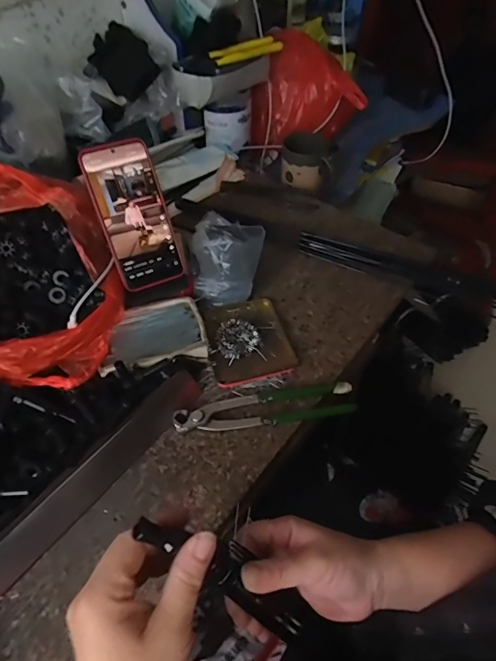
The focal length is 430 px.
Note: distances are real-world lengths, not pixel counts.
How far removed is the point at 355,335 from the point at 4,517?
42.7cm

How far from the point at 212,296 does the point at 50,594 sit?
0.360 meters

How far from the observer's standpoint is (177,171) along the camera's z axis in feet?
2.467

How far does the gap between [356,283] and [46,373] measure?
420 mm

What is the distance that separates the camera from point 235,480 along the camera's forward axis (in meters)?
0.433

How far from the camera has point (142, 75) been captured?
699 millimetres

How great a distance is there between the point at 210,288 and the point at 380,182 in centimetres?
68.7

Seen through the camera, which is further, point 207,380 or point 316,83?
point 316,83

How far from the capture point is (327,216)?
0.713 meters

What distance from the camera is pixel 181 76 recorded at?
72.9 cm

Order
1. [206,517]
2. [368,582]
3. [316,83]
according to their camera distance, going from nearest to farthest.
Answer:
[368,582] → [206,517] → [316,83]

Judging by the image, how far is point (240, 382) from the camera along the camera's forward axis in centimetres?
50.6

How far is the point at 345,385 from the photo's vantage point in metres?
0.493

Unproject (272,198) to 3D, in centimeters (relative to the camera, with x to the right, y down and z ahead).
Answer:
(4.2, -22.6, 74.1)

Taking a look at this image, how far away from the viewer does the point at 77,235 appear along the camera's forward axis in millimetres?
504

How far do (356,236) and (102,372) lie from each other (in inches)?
17.36

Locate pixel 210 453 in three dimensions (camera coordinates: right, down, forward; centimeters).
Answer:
(-4.0, 13.0, 45.3)

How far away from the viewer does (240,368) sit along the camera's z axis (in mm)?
522

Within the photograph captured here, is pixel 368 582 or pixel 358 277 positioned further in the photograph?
pixel 358 277

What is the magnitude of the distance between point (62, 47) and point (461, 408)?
4.313ft

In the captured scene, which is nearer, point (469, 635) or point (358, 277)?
point (469, 635)

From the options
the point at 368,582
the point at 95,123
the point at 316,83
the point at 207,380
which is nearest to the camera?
the point at 368,582

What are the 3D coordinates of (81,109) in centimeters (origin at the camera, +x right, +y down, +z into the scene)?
(-25.3, -33.5, 65.3)
